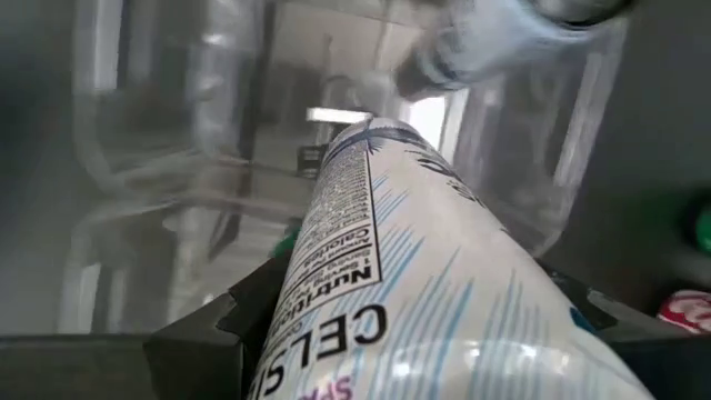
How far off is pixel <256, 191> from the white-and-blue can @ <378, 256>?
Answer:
Around 9.9 in.
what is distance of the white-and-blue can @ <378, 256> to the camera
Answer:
Around 2.4 in.
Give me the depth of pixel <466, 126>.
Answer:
Around 11.4 in.
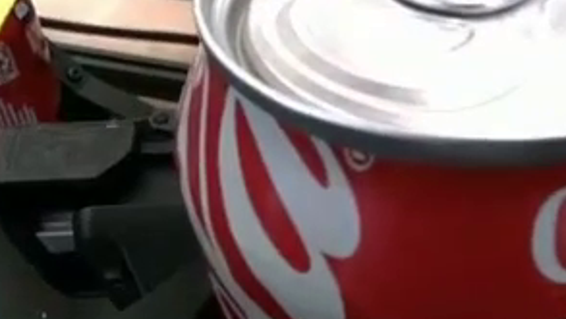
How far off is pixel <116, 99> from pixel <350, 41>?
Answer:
Around 13.4 in.
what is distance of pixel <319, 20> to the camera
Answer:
Around 2.5 in.
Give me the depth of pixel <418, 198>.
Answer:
Around 2.0 in.
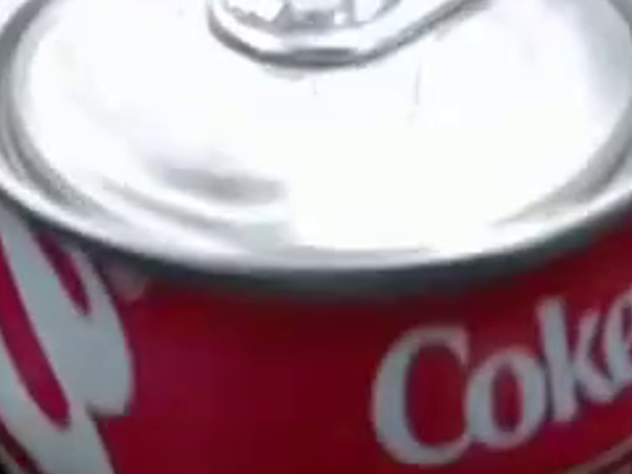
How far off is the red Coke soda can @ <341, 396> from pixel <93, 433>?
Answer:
Around 0.6 in.
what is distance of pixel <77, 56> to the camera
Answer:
Around 2.3 in.
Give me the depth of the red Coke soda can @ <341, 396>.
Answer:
Around 2.1 in.
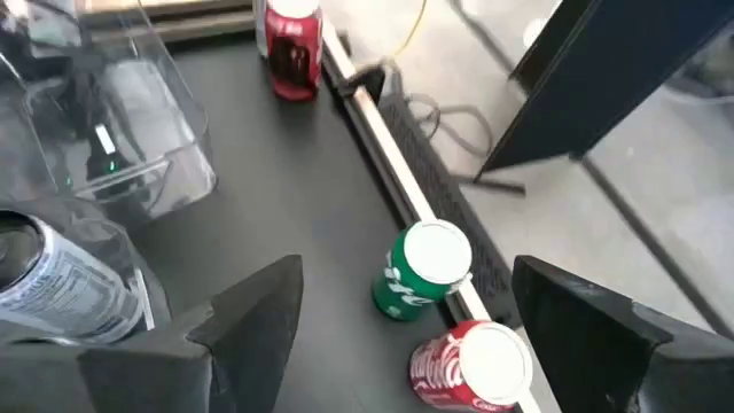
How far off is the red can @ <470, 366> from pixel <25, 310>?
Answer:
Around 10.9 in.
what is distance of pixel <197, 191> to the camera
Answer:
Around 15.5 in.
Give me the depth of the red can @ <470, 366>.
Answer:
Around 10.1 in.
